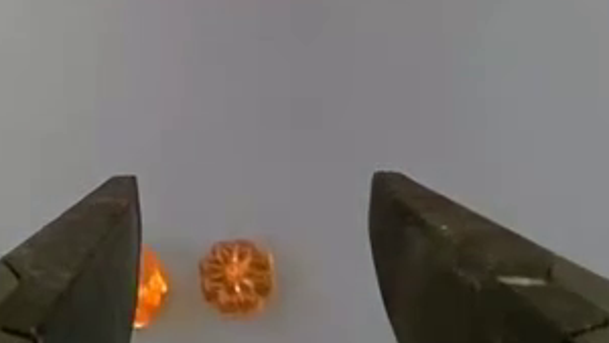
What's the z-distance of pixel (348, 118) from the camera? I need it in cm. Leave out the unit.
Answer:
23.1
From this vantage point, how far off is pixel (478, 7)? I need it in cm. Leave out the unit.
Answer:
24.6
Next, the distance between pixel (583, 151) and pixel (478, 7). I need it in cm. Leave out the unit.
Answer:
6.1
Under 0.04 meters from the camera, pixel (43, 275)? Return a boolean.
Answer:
false
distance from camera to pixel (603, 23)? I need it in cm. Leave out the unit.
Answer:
24.3
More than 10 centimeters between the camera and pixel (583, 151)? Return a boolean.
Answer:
true
